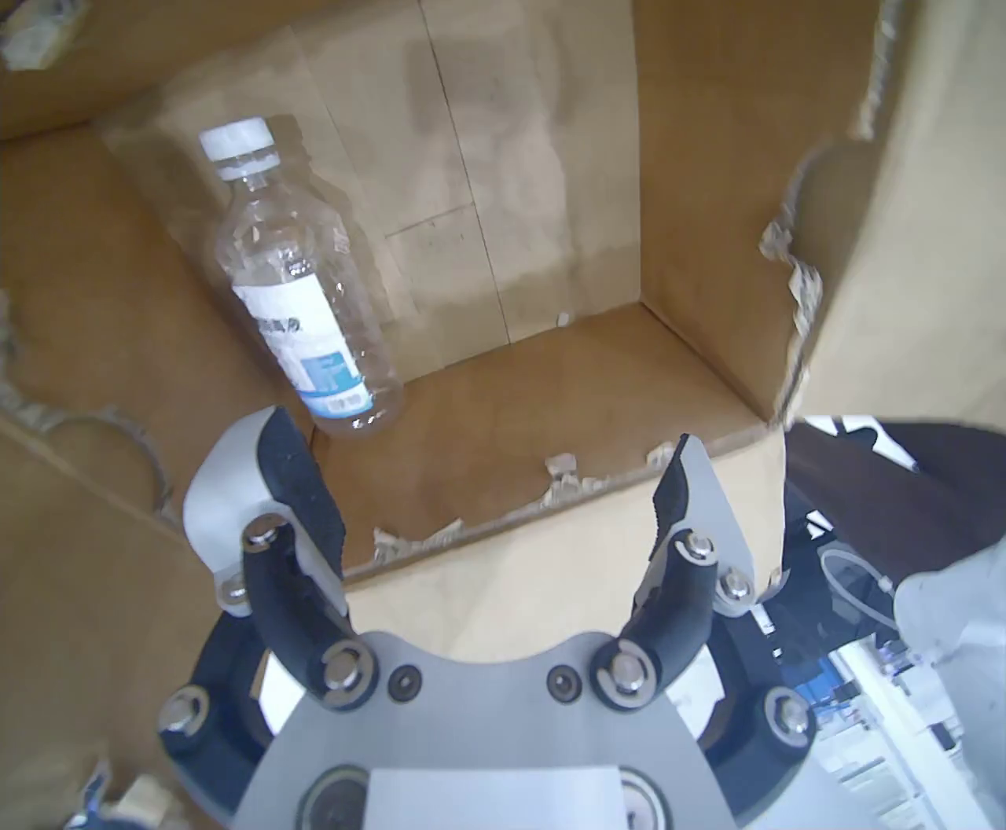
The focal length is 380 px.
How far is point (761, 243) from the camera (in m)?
0.160
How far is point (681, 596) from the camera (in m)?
0.073
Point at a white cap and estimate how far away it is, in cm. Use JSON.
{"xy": [246, 137], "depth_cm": 15.9}
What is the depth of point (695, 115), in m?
0.178
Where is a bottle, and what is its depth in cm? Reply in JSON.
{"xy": [288, 263], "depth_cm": 18.1}
